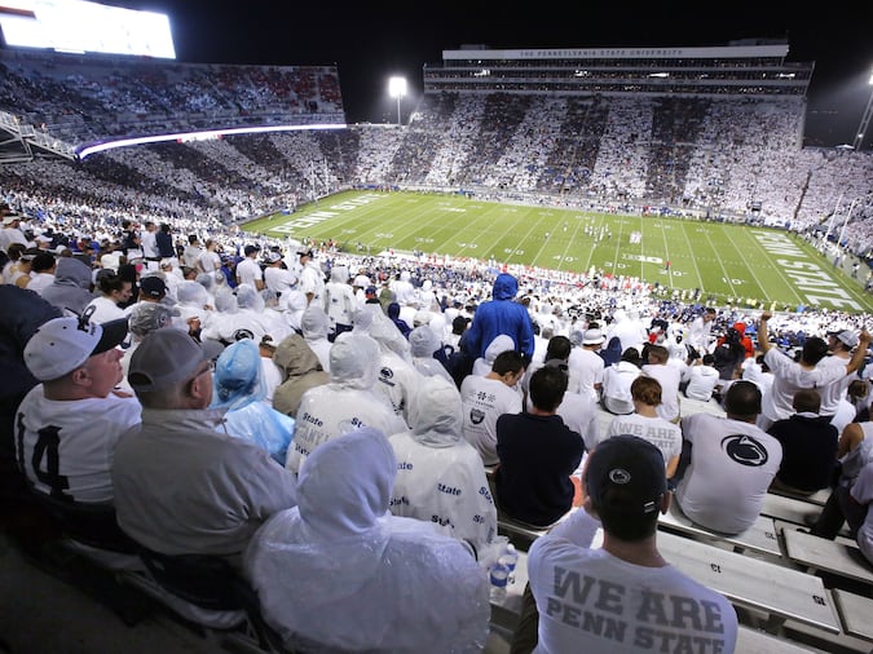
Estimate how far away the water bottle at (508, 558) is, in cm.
287.1
